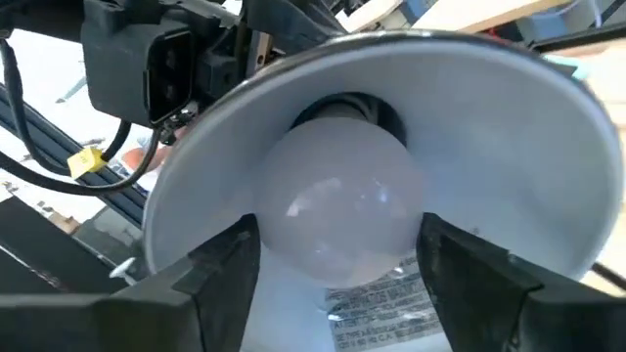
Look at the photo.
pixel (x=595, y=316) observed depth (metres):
0.048
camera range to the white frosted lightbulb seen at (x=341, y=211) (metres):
0.094
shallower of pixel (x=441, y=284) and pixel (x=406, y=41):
pixel (x=406, y=41)
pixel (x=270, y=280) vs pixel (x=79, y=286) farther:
pixel (x=79, y=286)
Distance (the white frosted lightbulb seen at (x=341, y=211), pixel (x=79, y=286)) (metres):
3.000
